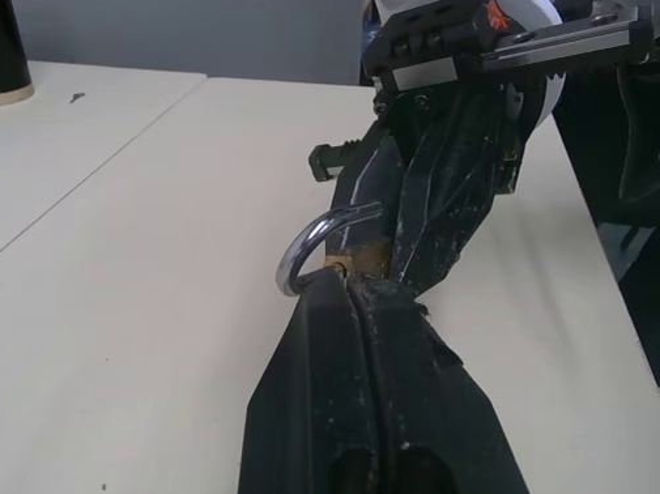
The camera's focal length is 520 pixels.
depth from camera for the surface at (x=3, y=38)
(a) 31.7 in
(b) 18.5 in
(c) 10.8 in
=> (b)
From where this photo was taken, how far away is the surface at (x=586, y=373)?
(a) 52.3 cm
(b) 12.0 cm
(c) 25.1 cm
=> (c)
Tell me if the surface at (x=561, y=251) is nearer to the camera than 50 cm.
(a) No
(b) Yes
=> (b)
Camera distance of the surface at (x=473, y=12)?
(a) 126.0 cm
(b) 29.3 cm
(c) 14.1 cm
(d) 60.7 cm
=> (c)
